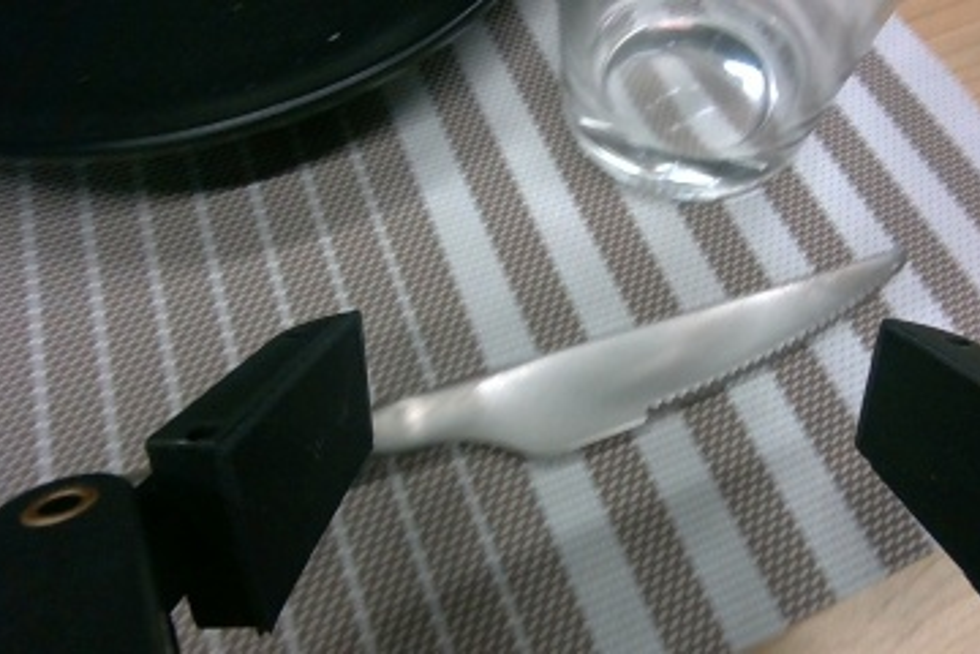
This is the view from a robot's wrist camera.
Before the grasp: does the knife at x=537, y=410 fit within a 39 mm grip aperture? True or false?
true

Estimate the distance that separates the knife at x=537, y=410 and the black plate at x=118, y=74.
Roughly 135 mm in a straight line.

Please tell me how long the knife at x=537, y=410 is.
It's about 102 mm long.

Where along the depth axis is the knife at x=537, y=410, counting from the camera?
Its depth is about 120 mm.

